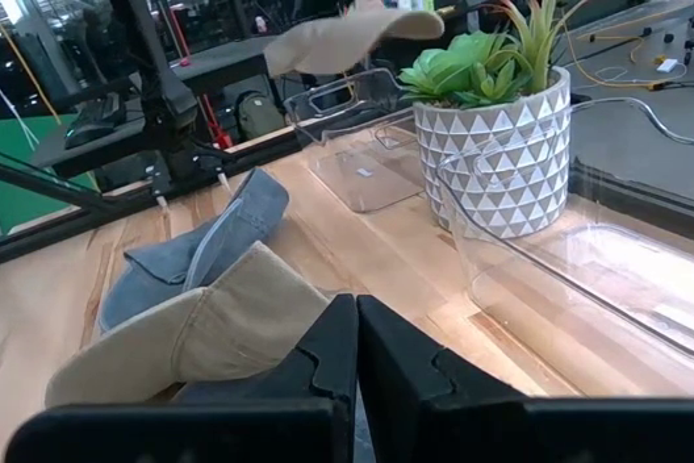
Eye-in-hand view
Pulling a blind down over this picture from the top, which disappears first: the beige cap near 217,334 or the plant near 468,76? The plant.
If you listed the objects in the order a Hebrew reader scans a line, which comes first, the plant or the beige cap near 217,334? The plant.
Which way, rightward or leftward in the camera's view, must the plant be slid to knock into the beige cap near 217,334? Leftward.
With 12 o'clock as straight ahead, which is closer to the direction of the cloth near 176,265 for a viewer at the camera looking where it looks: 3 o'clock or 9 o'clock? 9 o'clock.
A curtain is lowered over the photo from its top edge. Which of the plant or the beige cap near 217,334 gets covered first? The plant.
